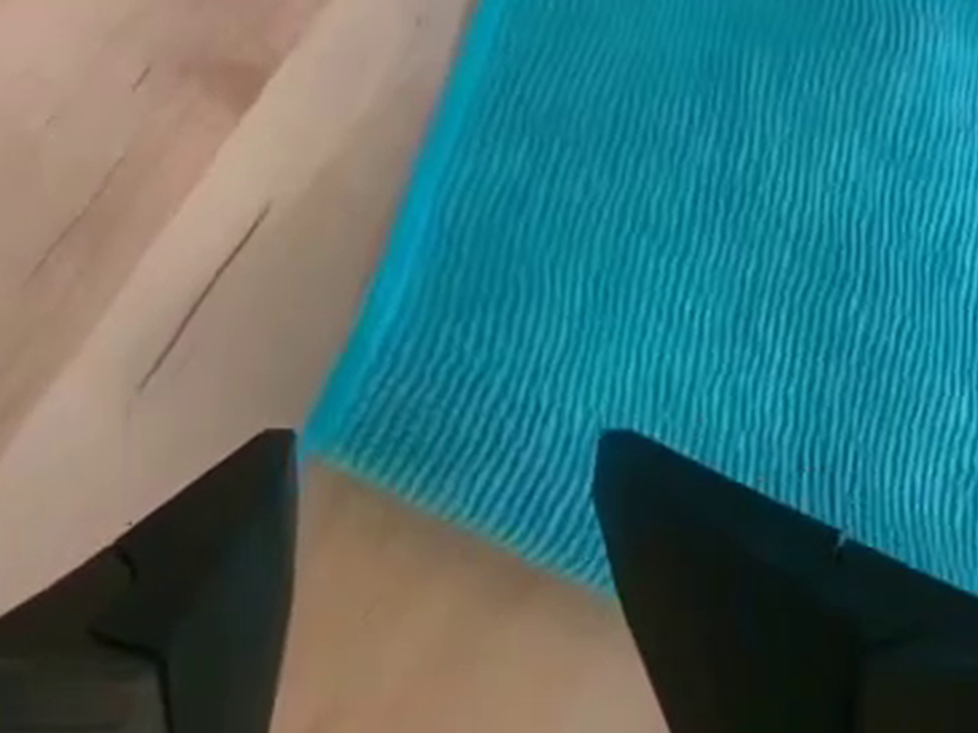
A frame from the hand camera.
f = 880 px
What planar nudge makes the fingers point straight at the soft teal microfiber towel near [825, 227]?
Right 6.8 cm / up 1.6 cm
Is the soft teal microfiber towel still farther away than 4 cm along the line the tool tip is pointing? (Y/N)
Y
